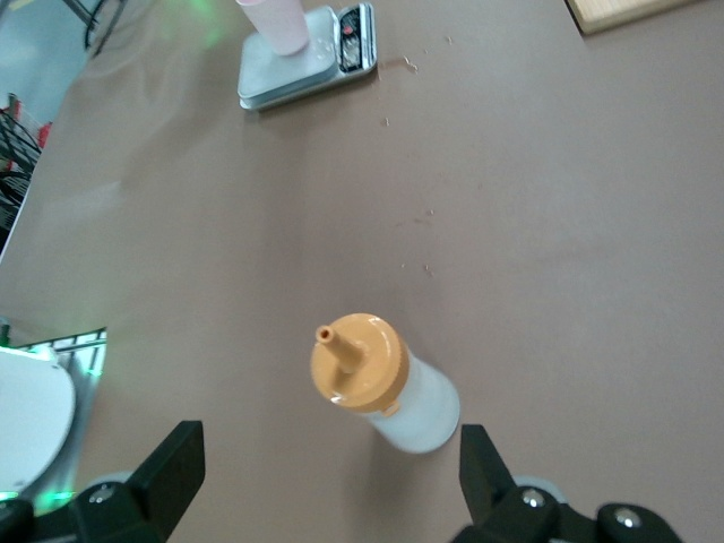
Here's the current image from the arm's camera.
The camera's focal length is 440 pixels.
You point straight at the bottle at (365, 370) after moving 1.2 cm right and 0.2 cm up.
Ignoring sideways offset, the bottle at (365, 370) is ahead of the fingertips along the tool axis by 6.5 cm.
